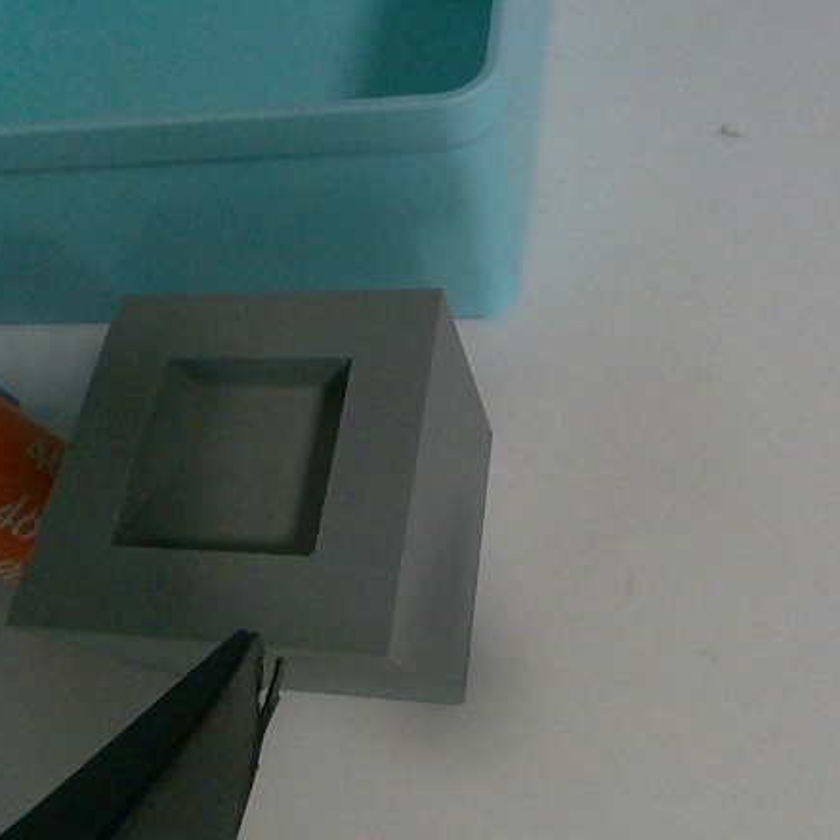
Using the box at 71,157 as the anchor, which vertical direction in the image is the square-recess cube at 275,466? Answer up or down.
down
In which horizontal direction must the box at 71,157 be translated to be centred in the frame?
right
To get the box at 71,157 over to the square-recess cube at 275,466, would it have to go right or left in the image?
right
